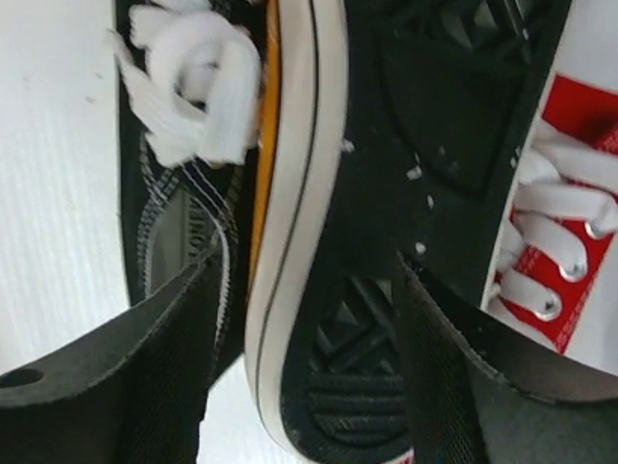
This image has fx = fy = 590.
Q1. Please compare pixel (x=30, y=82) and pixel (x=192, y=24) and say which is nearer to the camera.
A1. pixel (x=192, y=24)

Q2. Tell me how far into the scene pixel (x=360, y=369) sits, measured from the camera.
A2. 0.162 m

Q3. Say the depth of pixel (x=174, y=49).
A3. 0.156 m

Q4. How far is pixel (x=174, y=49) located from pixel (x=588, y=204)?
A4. 0.133 m

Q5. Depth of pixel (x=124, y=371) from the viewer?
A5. 0.079 m

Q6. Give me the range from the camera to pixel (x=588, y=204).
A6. 0.182 m

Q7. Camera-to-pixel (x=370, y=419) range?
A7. 0.169 m

